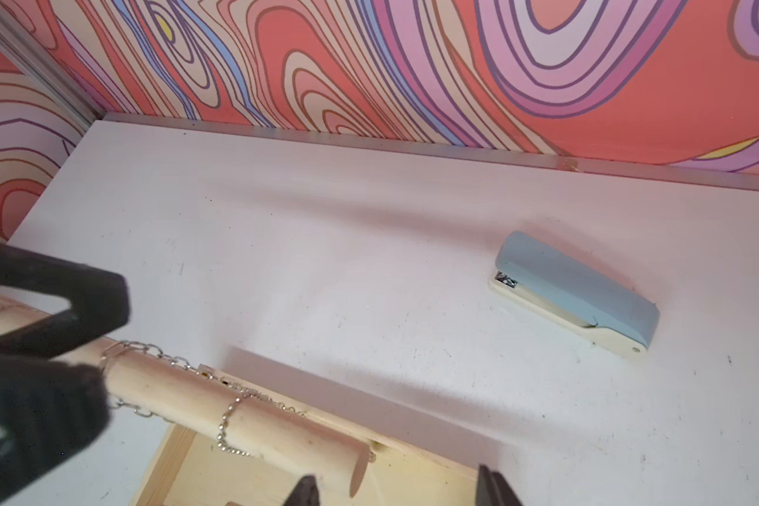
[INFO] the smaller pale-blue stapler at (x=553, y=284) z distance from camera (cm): 34.9
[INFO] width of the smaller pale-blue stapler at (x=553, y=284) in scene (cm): 6.1
